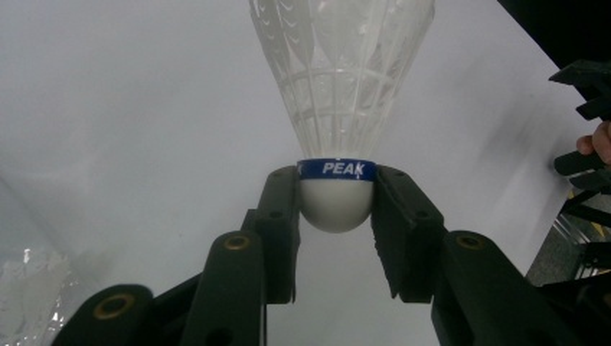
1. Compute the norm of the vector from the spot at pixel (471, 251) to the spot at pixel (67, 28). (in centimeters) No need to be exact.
Around 31 centimeters.
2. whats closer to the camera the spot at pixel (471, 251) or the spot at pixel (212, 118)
Looks like the spot at pixel (471, 251).
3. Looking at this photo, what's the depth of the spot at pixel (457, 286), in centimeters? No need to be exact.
Roughly 6 centimeters from the viewpoint.
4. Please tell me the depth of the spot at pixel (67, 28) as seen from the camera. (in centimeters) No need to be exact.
Roughly 24 centimeters.
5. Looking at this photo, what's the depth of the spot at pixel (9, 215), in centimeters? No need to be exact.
Looks like 20 centimeters.
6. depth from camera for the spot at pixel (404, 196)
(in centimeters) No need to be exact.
The depth is 8 centimeters.
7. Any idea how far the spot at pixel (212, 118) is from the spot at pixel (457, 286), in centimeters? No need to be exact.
Looks like 23 centimeters.
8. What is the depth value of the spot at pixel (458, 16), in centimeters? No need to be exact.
Roughly 39 centimeters from the viewpoint.
